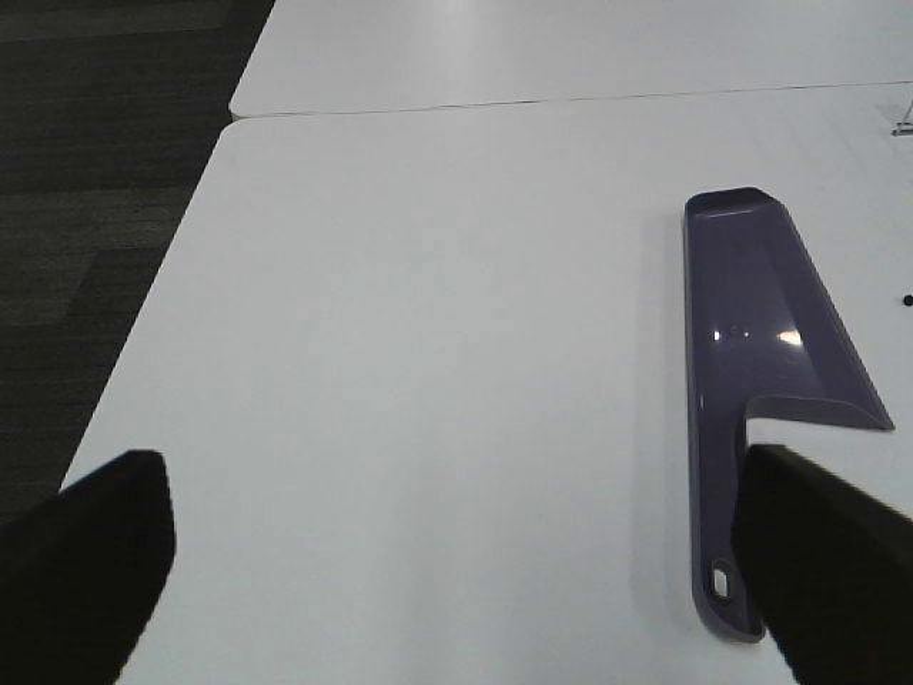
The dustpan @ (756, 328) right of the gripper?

yep

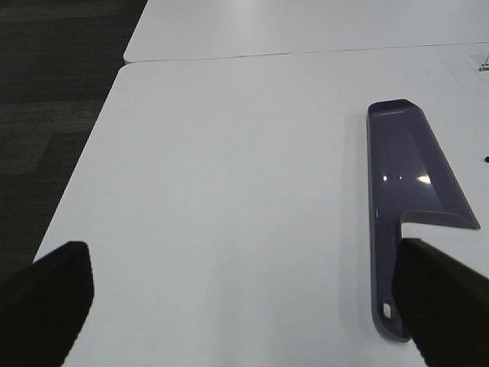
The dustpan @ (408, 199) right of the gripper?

yep

